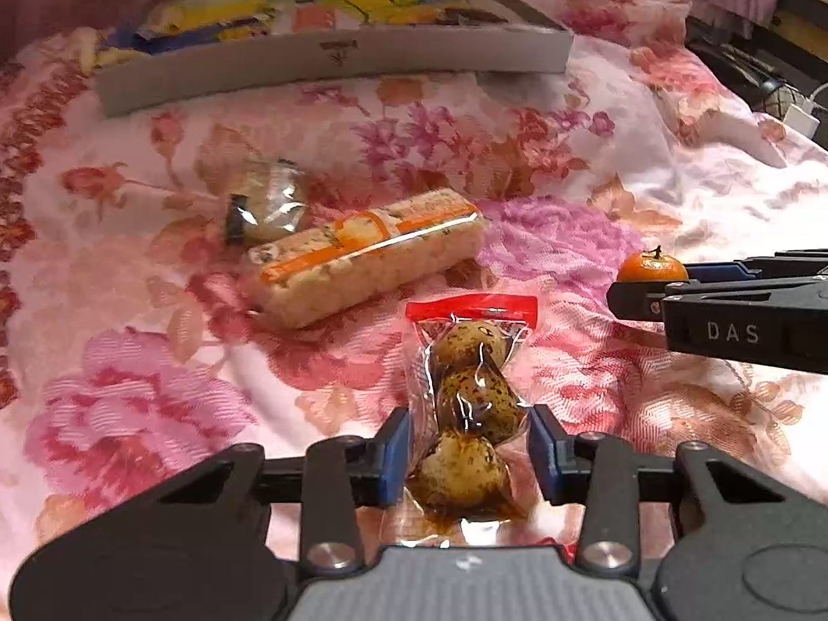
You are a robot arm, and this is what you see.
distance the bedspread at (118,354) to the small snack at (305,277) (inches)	4.0
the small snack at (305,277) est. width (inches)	1.6
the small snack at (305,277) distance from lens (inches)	7.8
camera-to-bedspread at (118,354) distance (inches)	6.8
